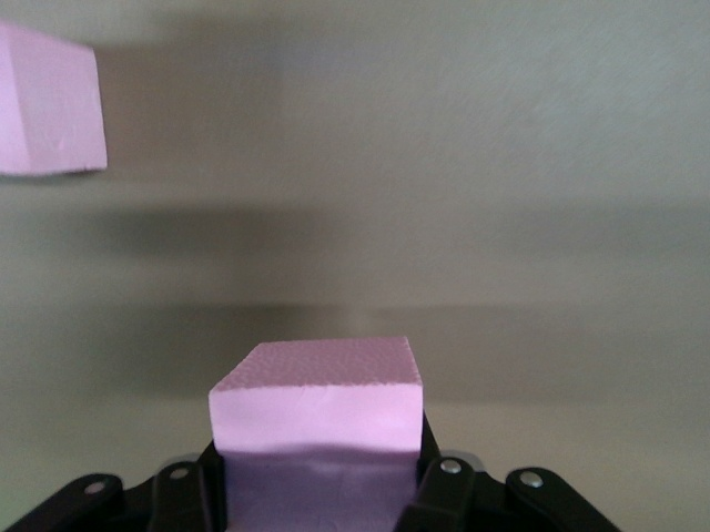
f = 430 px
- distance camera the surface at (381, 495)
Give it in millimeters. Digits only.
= 121
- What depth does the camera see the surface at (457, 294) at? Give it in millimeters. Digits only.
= 257
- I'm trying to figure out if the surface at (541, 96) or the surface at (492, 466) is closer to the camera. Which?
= surface at (541, 96)
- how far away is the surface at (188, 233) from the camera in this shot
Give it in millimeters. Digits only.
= 257
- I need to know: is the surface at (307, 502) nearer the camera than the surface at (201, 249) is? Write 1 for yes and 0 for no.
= 1
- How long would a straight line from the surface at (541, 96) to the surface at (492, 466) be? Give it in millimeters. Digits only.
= 234
